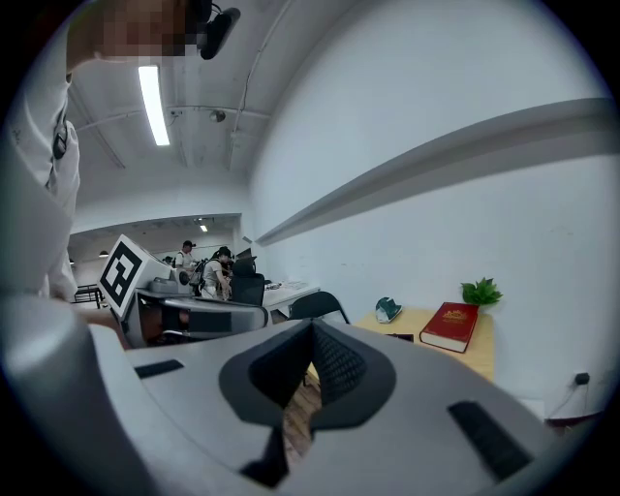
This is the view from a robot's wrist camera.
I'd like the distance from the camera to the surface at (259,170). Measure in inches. About 87.9 inches.
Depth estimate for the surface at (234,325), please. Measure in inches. About 4.8 inches.
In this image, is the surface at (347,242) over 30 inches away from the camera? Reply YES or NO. YES.
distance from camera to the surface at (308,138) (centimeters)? About 103.5 centimeters.
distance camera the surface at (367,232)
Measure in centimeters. About 91.6 centimeters.
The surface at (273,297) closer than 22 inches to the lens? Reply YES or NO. NO.
